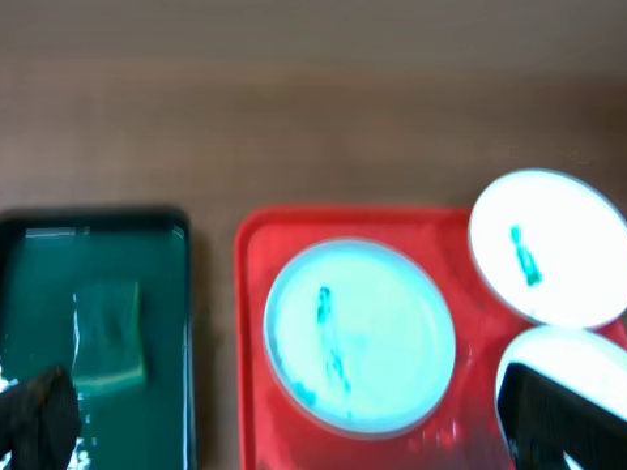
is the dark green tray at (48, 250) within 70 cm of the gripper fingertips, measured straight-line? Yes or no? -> yes
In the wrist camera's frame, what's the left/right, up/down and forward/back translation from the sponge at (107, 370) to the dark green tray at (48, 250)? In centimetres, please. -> left 9.0 cm, up 9.7 cm, forward 7.1 cm
